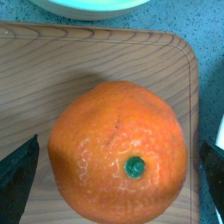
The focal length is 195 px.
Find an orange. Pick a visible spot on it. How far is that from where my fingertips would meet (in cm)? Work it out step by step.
Where the fingertips would meet: at (119, 145), depth ~ 10.2 cm
Orange: at (115, 137), depth ~ 7.5 cm
Forward = object depth - fingertip depth = 7.5 - 10.2 = -2.7 cm
Right of the fingertips ~ -0.4 cm
Down from the fingertips ~ -0.8 cm
Straight-line distance = sqrt(forward**2 + right**2 + down**2) = sqrt((-2.7)**2 + (-0.4)**2 + (-0.8)**2) = 2.8 cm
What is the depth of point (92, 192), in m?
0.076
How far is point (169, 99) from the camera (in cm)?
15.9
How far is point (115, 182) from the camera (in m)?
0.075
